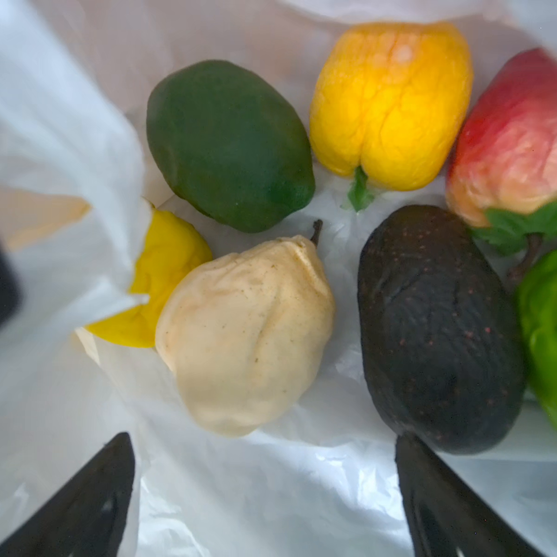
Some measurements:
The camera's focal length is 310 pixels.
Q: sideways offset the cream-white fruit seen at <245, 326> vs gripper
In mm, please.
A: Left: 8 mm
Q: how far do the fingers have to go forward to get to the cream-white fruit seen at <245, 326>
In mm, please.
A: Roughly 26 mm
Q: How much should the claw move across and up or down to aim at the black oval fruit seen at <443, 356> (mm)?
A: Right: 55 mm, up: 22 mm
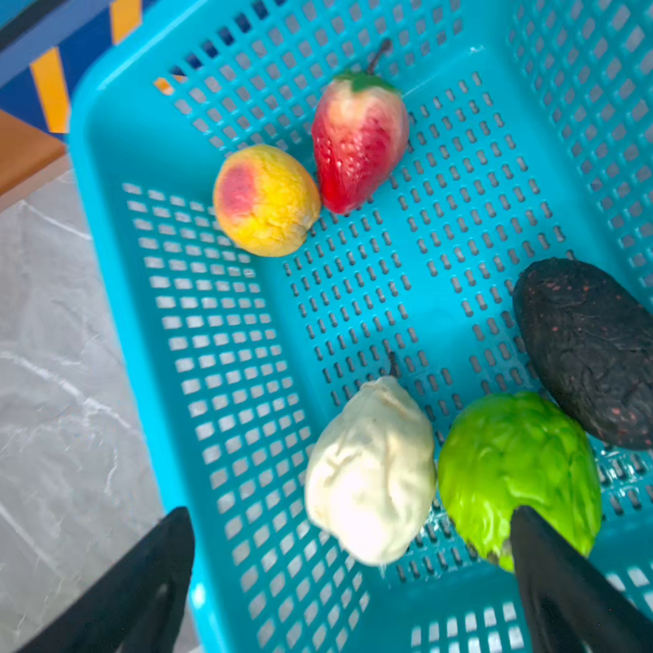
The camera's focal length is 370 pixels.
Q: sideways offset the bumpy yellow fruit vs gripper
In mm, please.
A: Left: 51 mm
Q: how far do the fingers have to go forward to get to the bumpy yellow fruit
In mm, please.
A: Roughly 154 mm
